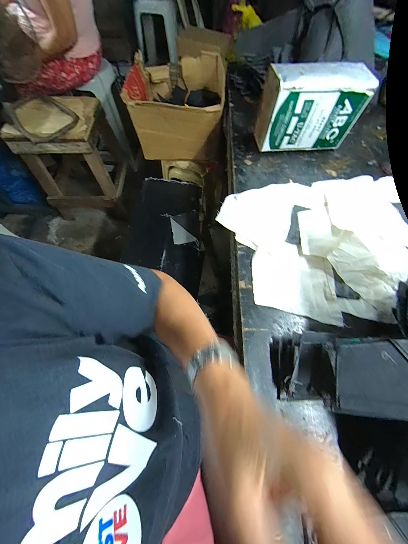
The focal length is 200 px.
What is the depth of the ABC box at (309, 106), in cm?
51.2
